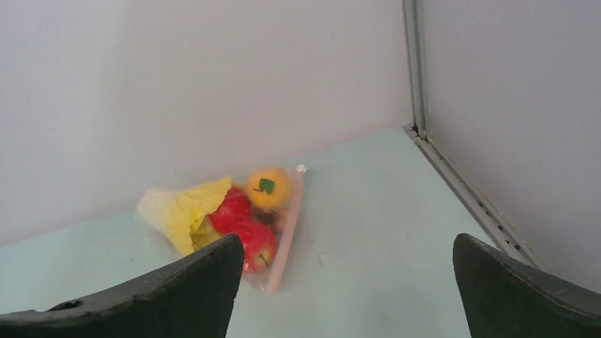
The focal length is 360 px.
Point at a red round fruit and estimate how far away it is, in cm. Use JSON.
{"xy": [234, 211], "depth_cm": 53.8}
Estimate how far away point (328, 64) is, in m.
0.70
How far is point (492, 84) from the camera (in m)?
0.49
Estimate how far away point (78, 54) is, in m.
0.58
